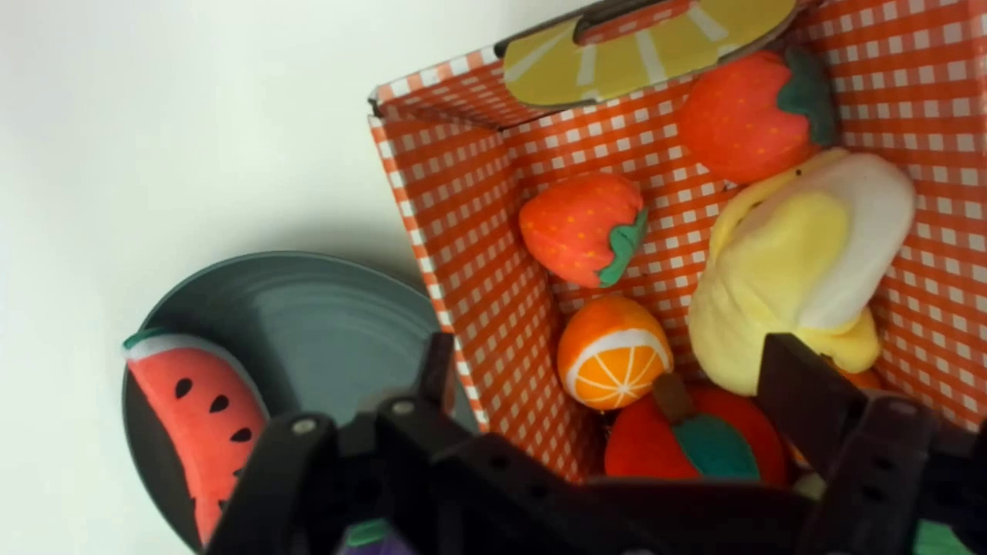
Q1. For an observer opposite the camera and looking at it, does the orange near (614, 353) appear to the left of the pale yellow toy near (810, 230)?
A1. no

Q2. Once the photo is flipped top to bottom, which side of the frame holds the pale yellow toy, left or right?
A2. right

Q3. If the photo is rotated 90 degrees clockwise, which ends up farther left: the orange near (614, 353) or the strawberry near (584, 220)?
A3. the orange

